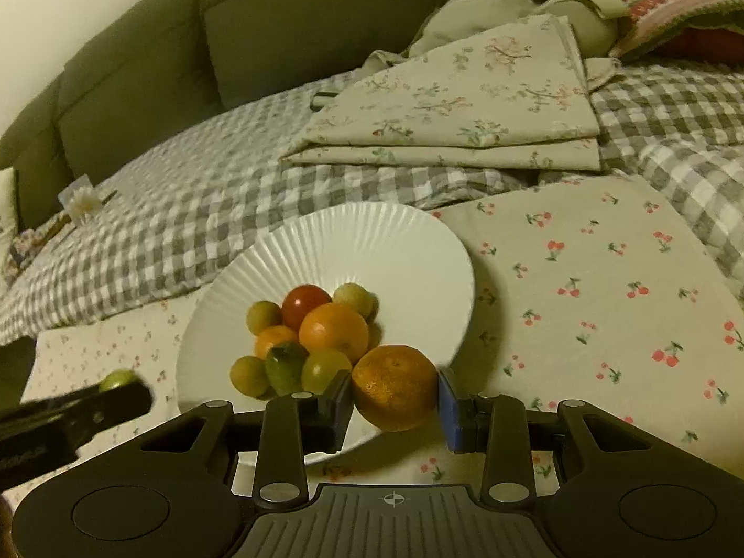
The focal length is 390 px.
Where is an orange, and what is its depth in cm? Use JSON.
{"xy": [394, 386], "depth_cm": 12.0}
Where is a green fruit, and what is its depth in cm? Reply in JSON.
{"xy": [116, 379], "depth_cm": 14.9}
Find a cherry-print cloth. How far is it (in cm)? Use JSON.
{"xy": [604, 298], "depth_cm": 21.0}
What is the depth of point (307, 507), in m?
0.053
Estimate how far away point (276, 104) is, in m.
0.638
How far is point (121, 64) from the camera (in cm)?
69.7
